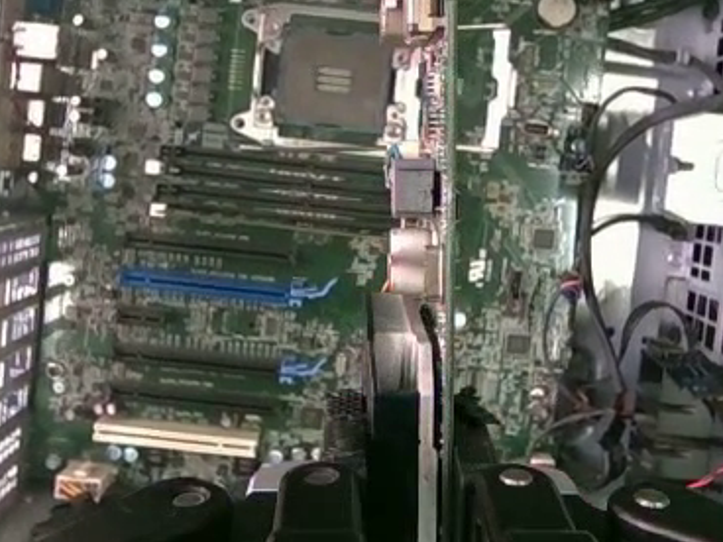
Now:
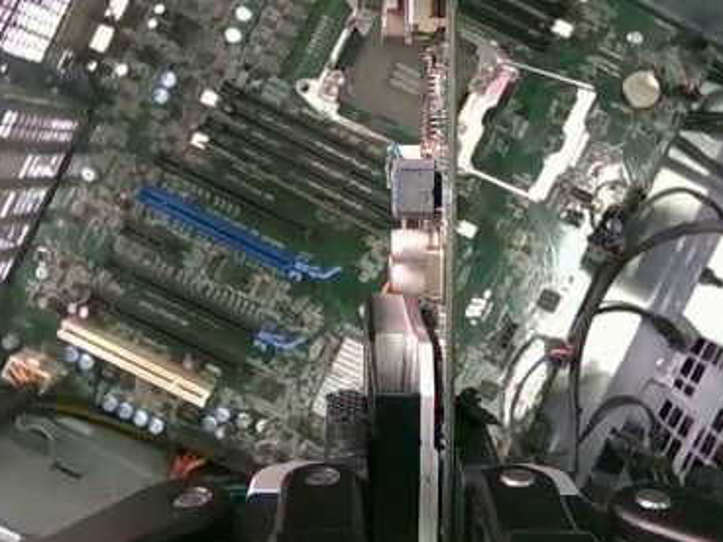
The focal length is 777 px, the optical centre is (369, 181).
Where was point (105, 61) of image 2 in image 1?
[44, 168]
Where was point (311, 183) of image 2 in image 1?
[278, 211]
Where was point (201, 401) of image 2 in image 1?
[251, 452]
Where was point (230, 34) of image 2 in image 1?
[152, 99]
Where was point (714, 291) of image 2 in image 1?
[686, 176]
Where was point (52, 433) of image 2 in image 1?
hidden
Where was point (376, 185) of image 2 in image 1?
[340, 190]
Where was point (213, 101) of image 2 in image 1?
[157, 168]
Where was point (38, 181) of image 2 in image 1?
[24, 302]
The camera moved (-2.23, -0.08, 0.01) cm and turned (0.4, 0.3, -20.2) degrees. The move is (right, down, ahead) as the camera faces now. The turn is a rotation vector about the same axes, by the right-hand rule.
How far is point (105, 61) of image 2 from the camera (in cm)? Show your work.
In image 1: (44, 168)
Lens distortion: small
With the camera's turn undone = (44, 168) rotated by (-0.4, -0.3, 20.2) degrees = (63, 61)
Shift in x = 63 - 105 = -42 px
Pixels from centre = 63 - 369 = -306 px
Depth = (focal length · move right - pixels from centre · move ahead) / shift = (777 · (-2.23) - (-306) · 0.01) / (-42) = (-1732.71 - (-3.06)) / (-42) = -1729.65 / (-42) = 41.2 cm
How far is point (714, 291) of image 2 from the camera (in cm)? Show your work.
In image 1: (686, 176)
Lens distortion: small
With the camera's turn undone = (686, 176) rotated by (-0.4, -0.3, 20.2) degrees = (663, 290)
Shift in x = 663 - 714 = -51 px
Pixels from centre = 663 - 369 = 294 px
Depth = (focal length · move right - pixels from centre · move ahead) / shift = (777 · (-2.23) - 294 · 0.01) / (-51) = (-1732.71 - 2.94) / (-51) = -1735.65 / (-51) = 34.0 cm
